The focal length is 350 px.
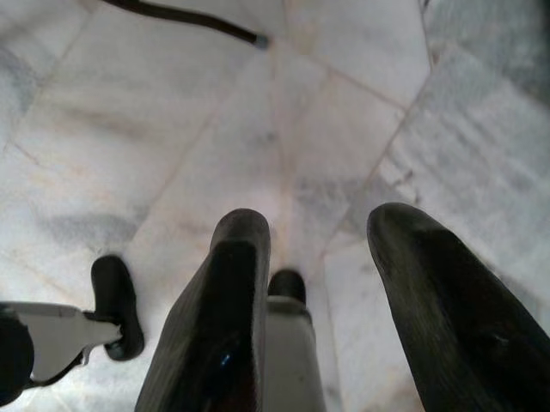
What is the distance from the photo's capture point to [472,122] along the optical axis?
0.65m

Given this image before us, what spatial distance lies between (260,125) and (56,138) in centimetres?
40.3

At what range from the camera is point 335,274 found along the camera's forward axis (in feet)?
2.07

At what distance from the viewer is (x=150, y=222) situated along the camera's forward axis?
2.137 ft

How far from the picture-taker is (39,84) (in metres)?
0.68

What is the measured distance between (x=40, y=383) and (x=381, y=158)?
1.975 feet

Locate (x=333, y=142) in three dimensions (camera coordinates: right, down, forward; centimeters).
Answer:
(11.1, -11.2, 64.8)

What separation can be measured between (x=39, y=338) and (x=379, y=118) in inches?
24.31

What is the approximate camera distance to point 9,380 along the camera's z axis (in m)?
0.33

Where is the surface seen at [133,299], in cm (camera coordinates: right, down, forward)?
(-26.4, 18.1, 64.0)

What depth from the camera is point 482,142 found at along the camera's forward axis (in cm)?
64.3

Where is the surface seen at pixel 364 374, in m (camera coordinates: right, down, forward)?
(0.162, 0.312, 0.620)

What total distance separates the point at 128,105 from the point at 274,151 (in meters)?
0.30

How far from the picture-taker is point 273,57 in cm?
66.1

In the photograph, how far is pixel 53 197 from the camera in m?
0.66

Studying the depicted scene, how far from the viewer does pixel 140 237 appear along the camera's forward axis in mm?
651

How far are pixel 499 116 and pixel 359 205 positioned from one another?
0.32 meters

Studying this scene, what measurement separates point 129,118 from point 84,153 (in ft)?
0.36
